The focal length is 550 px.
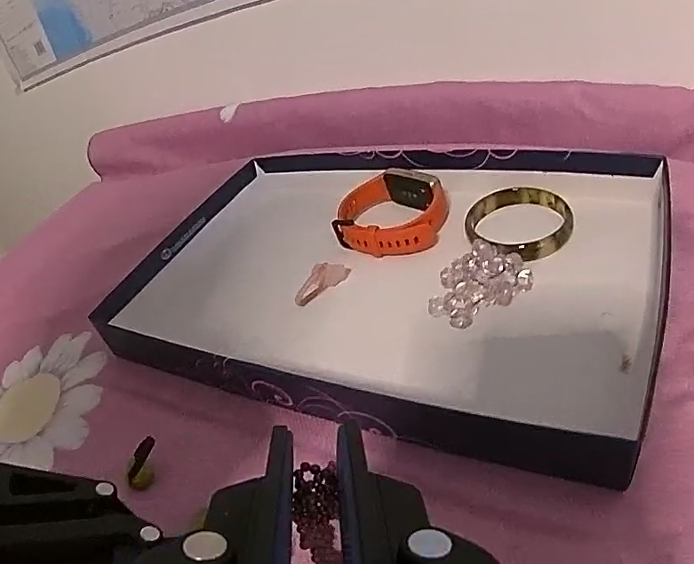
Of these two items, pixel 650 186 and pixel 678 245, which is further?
pixel 650 186

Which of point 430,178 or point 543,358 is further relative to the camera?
point 430,178

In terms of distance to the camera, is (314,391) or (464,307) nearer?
(314,391)

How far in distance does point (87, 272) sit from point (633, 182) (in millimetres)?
408

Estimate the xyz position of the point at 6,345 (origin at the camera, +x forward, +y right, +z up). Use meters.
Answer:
(0.371, -0.270, -0.049)

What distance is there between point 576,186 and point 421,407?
0.181 metres

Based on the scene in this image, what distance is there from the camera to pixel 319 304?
296mm

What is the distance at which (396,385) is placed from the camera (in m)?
0.236

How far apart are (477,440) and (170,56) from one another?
50.5cm

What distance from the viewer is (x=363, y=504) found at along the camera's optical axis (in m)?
0.088

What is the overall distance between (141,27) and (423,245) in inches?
16.53

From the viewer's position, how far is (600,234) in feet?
0.892

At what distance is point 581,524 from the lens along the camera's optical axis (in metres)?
0.162

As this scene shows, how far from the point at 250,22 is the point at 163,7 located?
11.0 centimetres

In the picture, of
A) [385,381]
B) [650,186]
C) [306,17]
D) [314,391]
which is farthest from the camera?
[306,17]

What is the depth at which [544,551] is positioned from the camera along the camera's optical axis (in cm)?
15.9

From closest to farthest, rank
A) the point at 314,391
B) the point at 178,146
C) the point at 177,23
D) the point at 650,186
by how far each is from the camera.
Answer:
1. the point at 314,391
2. the point at 650,186
3. the point at 177,23
4. the point at 178,146

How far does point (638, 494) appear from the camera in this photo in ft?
0.532

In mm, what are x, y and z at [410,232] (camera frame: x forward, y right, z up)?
(296, 35, 27)

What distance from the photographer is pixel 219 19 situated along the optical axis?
1.512 feet

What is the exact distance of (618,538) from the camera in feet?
0.500

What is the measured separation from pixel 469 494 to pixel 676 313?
0.419 feet

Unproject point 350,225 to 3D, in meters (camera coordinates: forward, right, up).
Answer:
(0.315, 0.002, 0.033)
